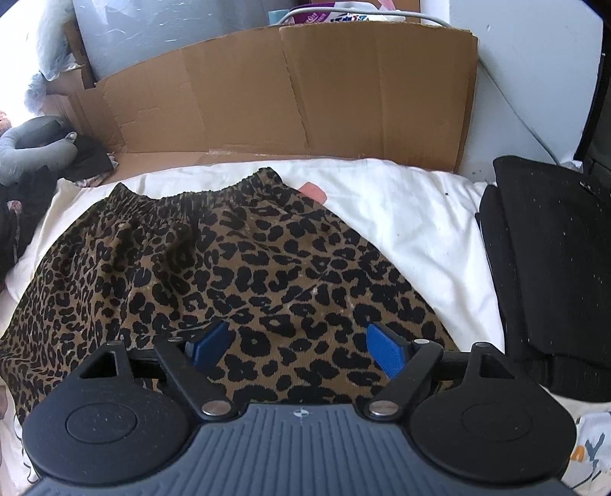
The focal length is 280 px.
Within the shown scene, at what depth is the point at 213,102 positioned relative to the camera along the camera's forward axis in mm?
408

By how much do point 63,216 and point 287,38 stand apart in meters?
0.524

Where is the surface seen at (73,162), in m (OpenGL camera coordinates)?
(-0.563, 0.238, -0.495)

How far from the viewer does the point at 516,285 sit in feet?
0.683

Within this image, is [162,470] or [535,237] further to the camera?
[535,237]

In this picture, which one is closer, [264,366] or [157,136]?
[264,366]

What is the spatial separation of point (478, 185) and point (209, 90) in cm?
43.5

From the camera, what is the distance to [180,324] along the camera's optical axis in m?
0.250

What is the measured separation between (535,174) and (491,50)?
166 millimetres

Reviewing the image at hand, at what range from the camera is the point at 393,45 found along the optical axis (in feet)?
0.772

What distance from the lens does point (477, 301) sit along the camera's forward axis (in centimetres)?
22.4

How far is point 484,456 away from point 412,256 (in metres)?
0.246

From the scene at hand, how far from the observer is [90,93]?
1.481ft

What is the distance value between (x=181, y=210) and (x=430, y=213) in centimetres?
29.7

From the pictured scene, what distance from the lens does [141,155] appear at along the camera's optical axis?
56.3 centimetres

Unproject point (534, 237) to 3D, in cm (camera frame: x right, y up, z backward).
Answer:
(23.4, 2.2, -21.8)

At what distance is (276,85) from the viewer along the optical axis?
34.3 cm

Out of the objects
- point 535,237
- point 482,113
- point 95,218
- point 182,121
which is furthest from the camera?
point 182,121

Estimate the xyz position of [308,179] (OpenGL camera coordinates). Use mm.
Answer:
(7, 106, -365)

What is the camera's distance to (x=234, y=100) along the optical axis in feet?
1.285

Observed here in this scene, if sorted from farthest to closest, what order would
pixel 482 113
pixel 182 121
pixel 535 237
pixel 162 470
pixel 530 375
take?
pixel 182 121
pixel 482 113
pixel 535 237
pixel 530 375
pixel 162 470

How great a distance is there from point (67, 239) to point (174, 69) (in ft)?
1.111

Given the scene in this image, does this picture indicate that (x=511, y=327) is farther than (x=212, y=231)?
No
